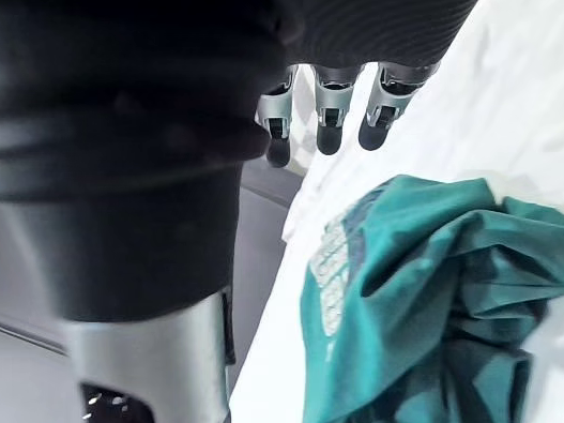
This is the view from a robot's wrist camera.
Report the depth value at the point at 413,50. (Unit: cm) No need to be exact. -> 9 centimetres from the camera.
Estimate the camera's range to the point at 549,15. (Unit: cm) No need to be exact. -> It's roughly 24 centimetres from the lens.
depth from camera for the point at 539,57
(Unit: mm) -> 223 millimetres.
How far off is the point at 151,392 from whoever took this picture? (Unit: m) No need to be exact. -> The camera is 0.06 metres from the point at 151,392.
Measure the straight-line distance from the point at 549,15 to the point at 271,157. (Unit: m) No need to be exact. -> I'd say 0.25 metres.
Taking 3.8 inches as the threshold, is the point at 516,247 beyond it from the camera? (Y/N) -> Y
